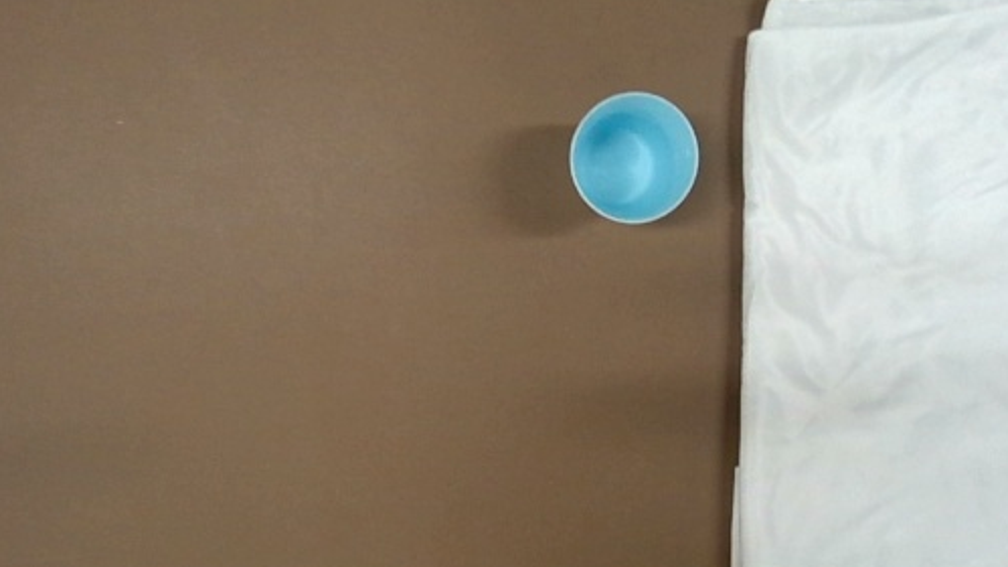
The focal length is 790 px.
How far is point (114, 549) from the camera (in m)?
0.606
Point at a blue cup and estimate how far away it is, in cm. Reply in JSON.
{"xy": [636, 154], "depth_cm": 54.3}
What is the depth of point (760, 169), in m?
0.539
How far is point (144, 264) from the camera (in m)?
0.571
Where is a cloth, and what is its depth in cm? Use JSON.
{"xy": [934, 499], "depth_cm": 56.7}
